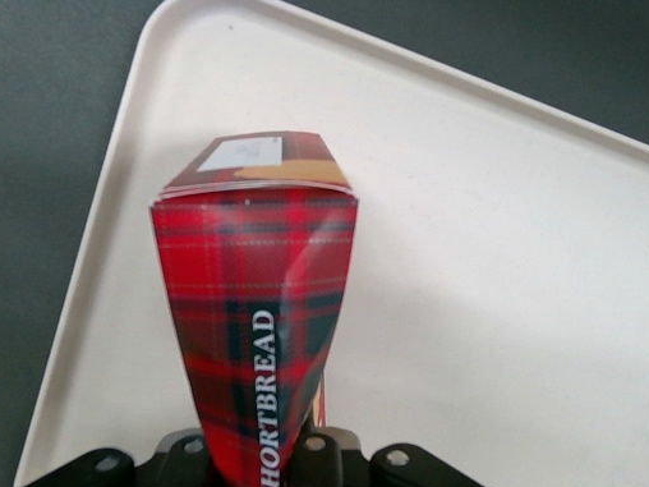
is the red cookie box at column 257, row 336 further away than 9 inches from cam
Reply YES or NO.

NO.

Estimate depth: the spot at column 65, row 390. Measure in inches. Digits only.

8.6

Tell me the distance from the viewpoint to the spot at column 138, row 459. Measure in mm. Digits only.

230

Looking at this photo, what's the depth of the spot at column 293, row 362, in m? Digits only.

0.098

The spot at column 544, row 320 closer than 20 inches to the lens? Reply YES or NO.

YES.

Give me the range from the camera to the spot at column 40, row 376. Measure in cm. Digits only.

21.9

